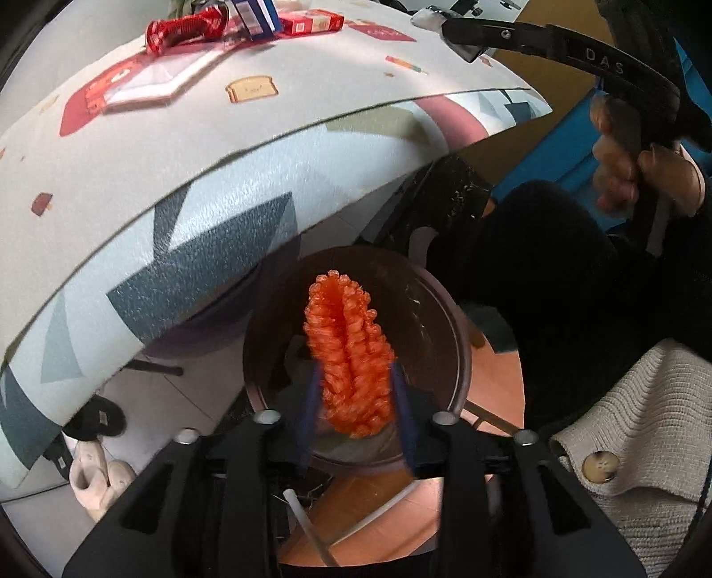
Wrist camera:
1. How far from the camera would you say the spot at pixel 213,147 is? Answer in a sentence.
I'd estimate 13.9 cm.
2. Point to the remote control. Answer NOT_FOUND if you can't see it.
NOT_FOUND
3. Give a pixel on the open brown trash bin, and its distance along the optical axis in cm. Answer NOT_FOUND if you can't see it.
450,328, 32.6 cm
4. Of the spot at pixel 172,294 and the spot at pixel 378,295, is the latter farther from the camera? (Y/N)
Y
